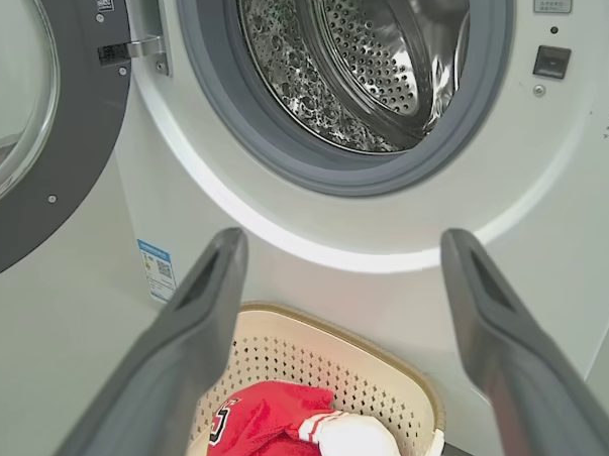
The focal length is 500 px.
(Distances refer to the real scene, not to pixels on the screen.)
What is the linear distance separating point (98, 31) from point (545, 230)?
17.65 inches

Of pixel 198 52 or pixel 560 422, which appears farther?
pixel 198 52

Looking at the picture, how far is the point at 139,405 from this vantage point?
6.8 cm

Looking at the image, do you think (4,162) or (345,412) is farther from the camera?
(345,412)

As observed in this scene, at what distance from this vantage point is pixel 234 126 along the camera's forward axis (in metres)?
0.54

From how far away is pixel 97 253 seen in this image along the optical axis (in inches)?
37.11

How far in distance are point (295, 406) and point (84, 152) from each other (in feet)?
1.11

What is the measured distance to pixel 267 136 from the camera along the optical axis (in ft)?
1.75

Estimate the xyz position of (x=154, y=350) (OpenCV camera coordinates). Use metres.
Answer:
(-0.024, 0.019, 0.078)

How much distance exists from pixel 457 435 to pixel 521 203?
307 mm

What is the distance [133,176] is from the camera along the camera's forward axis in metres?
0.64

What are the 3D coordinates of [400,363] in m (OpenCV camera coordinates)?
(0.101, 0.145, 0.520)

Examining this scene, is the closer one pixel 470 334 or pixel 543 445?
pixel 543 445

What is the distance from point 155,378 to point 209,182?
521 mm

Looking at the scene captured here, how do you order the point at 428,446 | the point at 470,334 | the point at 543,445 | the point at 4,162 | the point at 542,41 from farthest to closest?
1. the point at 428,446
2. the point at 4,162
3. the point at 542,41
4. the point at 470,334
5. the point at 543,445

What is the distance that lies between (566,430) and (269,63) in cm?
75.5

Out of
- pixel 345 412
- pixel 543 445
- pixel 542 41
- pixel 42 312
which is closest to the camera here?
pixel 543 445

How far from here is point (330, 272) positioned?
1.736ft

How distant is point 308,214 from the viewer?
531mm

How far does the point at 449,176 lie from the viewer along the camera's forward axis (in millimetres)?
428

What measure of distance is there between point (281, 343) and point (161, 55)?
1.179 ft

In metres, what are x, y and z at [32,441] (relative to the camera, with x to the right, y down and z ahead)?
(-0.332, 0.261, 0.601)

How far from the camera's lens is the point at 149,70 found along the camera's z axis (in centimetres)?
56.1
